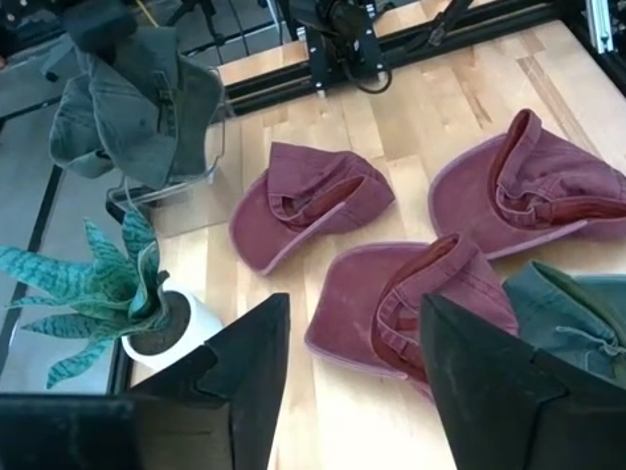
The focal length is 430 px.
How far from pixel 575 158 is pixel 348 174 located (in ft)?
0.93

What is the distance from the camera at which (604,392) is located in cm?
5.9

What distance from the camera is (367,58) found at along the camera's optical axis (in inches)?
27.98

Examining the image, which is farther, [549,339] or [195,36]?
[195,36]

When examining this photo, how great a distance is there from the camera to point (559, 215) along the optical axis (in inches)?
18.67

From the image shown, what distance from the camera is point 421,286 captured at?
475mm

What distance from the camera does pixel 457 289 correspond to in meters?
0.46

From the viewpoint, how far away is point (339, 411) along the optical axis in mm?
455

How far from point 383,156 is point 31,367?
5.687ft

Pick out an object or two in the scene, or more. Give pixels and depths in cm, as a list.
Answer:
- plant (109,281): 42.8 cm

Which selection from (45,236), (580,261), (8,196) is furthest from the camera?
(8,196)

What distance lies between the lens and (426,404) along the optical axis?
1.424 feet

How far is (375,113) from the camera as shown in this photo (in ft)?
2.26

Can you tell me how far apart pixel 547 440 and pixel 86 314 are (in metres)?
0.45

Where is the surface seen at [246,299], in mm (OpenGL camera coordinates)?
(-87, -86, -565)

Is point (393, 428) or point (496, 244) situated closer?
point (393, 428)

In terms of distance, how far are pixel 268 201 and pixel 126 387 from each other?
305mm

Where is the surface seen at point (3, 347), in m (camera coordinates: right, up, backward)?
(-1.291, -0.470, -1.775)
